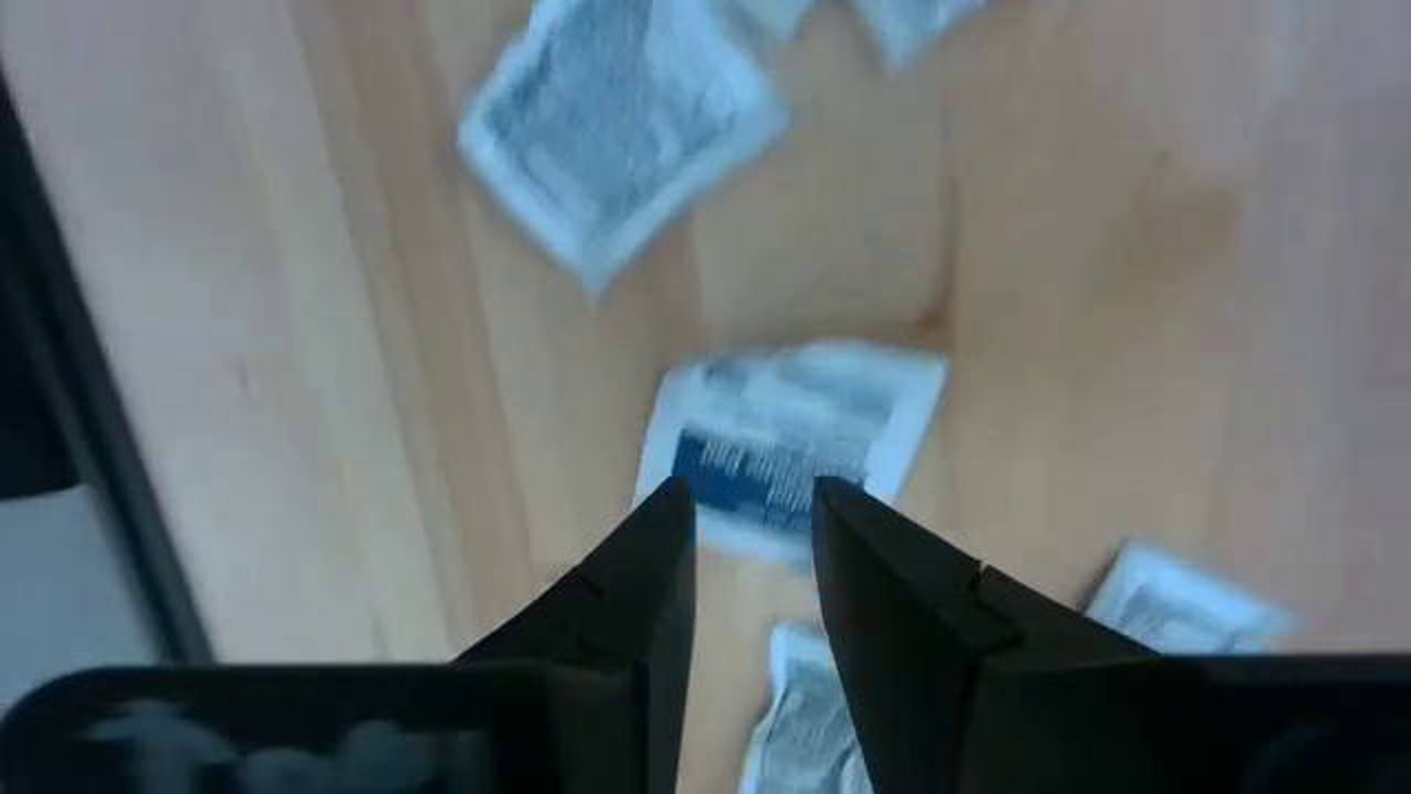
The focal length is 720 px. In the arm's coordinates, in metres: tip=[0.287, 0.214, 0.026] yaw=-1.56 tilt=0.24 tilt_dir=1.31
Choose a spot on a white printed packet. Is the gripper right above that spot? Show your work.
White printed packet: pixel (772, 420)
Spot straight below the gripper: (791, 458)
Gap right in the image: about -0.004 m
Gap up in the image: about 0.007 m
Image right, in the arm's axes = (cos(yaw), sin(yaw)) = (cos(-1.56), sin(-1.56)) = (0.011, -1.000)
Image up, in the arm's axes = (-sin(yaw), cos(yaw)) = (1.000, 0.011)
Move = gap right * image right + gap up * image up = -0.004 * (0.011, -1.000) + 0.007 * (1.000, 0.011) = (0.007, 0.004) m
New position = tip + move = (0.287, 0.214) + (0.007, 0.004) = (0.294, 0.218) m
Length of the move = sqrt(0.007^2 + 0.004^2) = 0.008 m
Lined up (within 0.02 m)? 0.008 < 0.02, so yes
